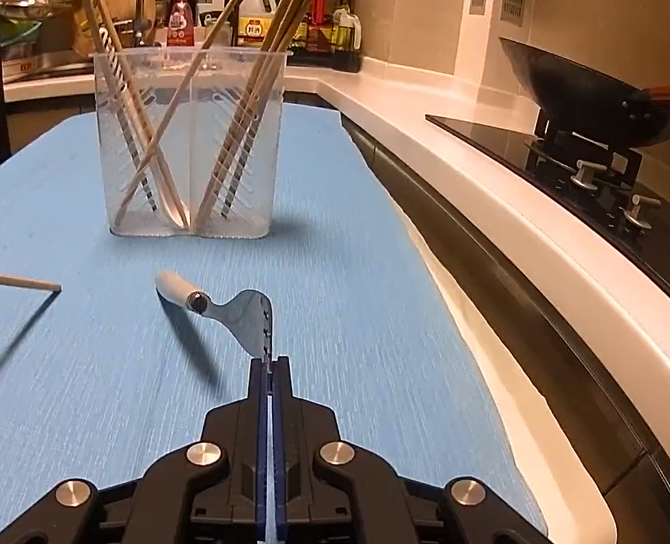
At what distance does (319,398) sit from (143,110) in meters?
0.241

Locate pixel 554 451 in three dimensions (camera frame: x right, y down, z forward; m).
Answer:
(0.129, 0.100, 0.201)

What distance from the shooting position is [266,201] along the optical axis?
33.9 cm

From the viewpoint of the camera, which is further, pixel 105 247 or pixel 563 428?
pixel 105 247

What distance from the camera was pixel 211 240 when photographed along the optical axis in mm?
332

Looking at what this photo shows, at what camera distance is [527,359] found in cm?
28.0

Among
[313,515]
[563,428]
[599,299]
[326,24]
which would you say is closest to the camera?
[313,515]

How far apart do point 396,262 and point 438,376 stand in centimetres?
12.6

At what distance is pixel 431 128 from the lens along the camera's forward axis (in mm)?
602

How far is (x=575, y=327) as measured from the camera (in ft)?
0.870

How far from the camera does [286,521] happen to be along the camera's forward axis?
66mm

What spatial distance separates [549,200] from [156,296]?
0.385m

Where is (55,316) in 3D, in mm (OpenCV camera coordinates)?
(-177, 29, 224)

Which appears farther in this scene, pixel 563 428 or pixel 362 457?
pixel 563 428

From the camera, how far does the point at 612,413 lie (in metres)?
0.237

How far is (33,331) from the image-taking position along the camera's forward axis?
0.683 feet

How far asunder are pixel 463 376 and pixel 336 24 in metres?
1.361

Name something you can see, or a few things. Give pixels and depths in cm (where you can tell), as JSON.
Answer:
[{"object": "white-handled fork", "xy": [231, 308]}, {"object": "wok", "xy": [604, 96], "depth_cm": 42.5}]
